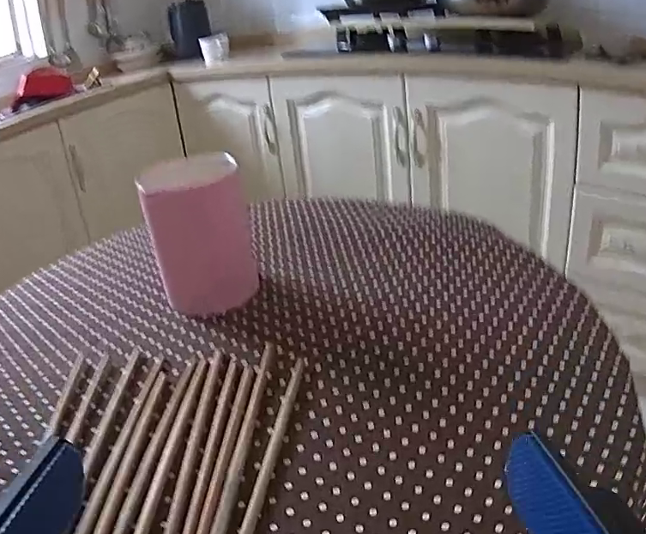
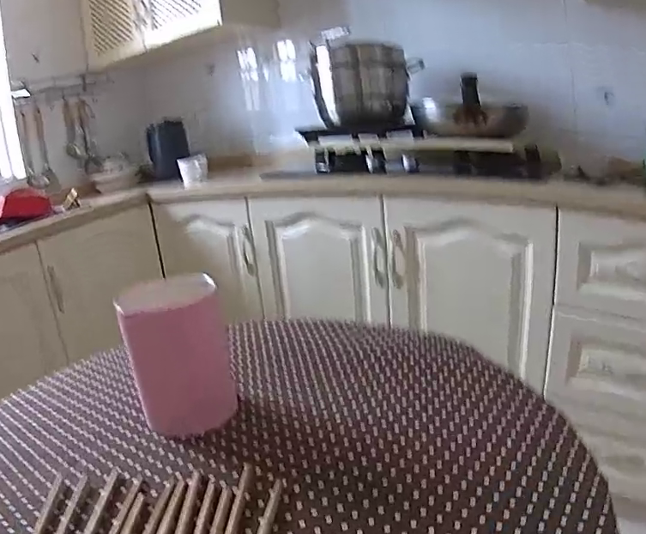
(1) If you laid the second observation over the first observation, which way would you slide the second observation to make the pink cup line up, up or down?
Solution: Up
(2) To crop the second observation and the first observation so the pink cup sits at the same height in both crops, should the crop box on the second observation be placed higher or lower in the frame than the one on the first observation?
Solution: Lower
